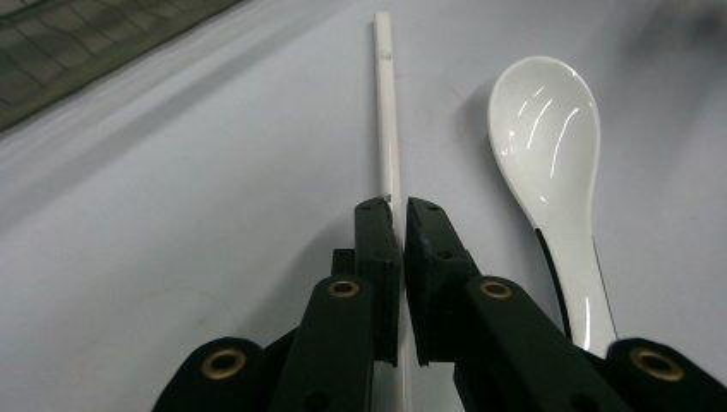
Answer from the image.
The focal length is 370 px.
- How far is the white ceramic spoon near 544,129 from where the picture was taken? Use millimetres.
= 134
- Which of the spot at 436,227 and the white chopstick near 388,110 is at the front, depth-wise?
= spot at 436,227
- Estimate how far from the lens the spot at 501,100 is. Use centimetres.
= 13.3
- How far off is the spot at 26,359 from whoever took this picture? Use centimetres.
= 9.4
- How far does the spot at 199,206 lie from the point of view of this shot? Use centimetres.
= 11.9
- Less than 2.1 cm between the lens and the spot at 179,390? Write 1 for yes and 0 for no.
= 0
